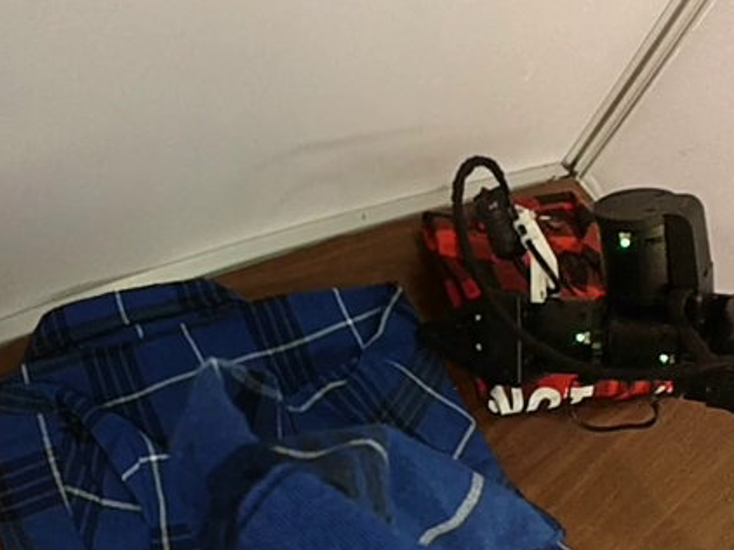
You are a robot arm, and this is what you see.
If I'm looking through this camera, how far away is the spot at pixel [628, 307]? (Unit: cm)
I'd estimate 35 cm.
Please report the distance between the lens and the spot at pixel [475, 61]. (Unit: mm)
I'd estimate 502 mm.
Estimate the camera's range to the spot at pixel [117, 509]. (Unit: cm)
It's roughly 32 cm from the lens.
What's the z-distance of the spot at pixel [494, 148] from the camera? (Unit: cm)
Roughly 64 cm.
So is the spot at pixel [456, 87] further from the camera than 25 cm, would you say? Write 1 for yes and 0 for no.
1
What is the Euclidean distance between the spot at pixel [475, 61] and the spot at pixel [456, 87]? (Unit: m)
Around 0.03 m.
